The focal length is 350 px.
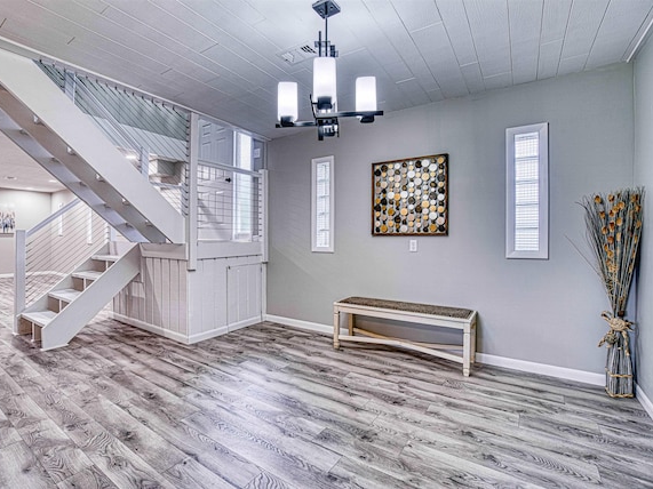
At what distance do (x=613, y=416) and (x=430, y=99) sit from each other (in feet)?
9.54

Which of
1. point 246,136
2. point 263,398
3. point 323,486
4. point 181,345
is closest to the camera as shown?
point 323,486

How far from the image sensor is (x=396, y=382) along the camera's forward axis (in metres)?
2.93

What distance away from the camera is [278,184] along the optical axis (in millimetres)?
4680

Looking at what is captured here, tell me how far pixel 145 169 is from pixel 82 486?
3437 mm

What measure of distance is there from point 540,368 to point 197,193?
3.74 metres

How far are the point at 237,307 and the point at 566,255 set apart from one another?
11.5ft

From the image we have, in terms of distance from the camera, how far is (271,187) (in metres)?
4.75

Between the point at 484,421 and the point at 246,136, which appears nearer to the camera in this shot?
the point at 484,421

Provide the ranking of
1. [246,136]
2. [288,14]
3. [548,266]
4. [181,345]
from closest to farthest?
[288,14] < [548,266] < [181,345] < [246,136]

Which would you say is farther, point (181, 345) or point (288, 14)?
point (181, 345)

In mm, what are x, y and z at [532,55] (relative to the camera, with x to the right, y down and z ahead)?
(1519, -1401, 2674)

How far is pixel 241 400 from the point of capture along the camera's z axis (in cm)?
255

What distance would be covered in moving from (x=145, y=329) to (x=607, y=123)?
16.7ft

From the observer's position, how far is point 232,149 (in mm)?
5122

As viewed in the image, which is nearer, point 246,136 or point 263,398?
point 263,398

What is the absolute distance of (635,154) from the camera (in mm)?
2748

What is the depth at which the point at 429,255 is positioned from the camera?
361 centimetres

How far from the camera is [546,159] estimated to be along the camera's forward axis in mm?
3063

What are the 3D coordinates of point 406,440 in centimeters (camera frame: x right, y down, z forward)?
(47, 116, 210)

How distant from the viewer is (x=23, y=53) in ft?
8.19

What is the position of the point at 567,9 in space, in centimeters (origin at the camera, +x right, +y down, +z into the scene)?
(143, -139, 215)

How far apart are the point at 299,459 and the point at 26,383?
94.0 inches
